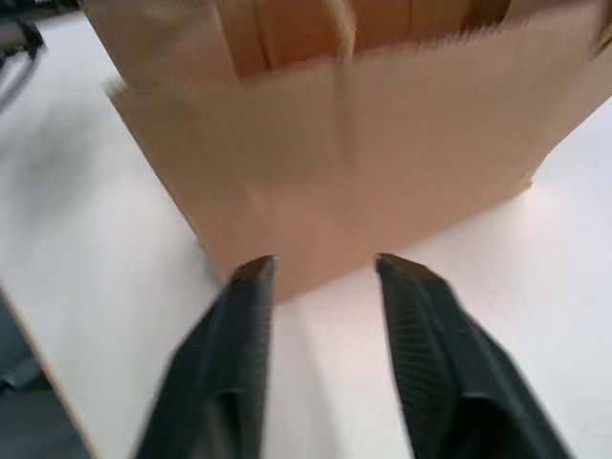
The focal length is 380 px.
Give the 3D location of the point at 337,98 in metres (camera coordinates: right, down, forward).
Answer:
(0.009, -0.034, 0.099)

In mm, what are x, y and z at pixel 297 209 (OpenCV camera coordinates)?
(-1, -6, 129)

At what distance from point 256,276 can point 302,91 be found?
0.154ft

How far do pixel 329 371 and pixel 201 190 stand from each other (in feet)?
0.318

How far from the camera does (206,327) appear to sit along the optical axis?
6.9 cm

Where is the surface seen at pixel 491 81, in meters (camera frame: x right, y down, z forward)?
(0.060, -0.046, 0.118)

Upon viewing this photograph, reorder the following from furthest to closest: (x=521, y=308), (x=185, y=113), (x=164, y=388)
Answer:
(x=521, y=308), (x=185, y=113), (x=164, y=388)

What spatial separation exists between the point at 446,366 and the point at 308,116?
0.227ft

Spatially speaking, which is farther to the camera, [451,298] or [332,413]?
[332,413]

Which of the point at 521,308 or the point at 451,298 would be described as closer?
the point at 451,298

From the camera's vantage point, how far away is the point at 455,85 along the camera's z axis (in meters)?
0.112

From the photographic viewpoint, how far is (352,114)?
108 mm

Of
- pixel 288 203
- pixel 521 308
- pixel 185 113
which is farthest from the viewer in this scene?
pixel 521 308

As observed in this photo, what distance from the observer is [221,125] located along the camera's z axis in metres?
0.092

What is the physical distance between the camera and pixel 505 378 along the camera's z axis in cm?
6.0

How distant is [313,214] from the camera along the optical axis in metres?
0.134

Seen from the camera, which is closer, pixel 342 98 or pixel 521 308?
pixel 342 98

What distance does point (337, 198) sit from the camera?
135 millimetres

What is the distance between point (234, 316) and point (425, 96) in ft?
0.276

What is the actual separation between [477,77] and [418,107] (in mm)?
20

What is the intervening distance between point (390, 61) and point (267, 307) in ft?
0.227

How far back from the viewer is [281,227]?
0.131 metres

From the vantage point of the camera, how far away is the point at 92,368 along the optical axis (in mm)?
188
